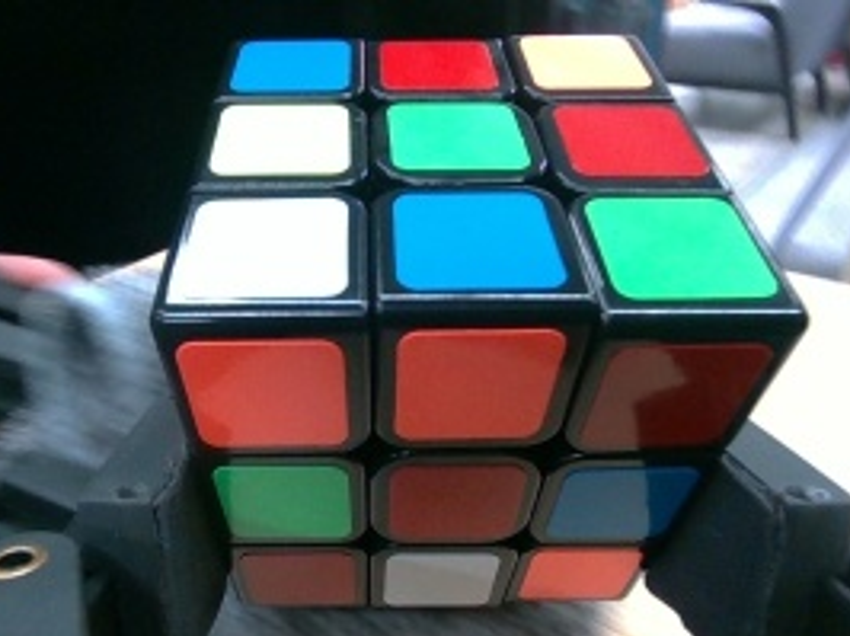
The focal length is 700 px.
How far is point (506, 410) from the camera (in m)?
0.071
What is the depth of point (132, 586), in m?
0.071
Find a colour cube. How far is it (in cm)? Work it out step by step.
Pixel: (477, 314)
Opposite edges: (155, 325), (803, 317)
Size in pixels = sqrt((803 - 155)^2 + (325 - 317)^2) = 648 px
Actual size: about 5.9 cm
Distance = focal length * actual size / size in pixels = 700 * 5.9 / 648 = 6.4 cm
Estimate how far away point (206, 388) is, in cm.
6.8
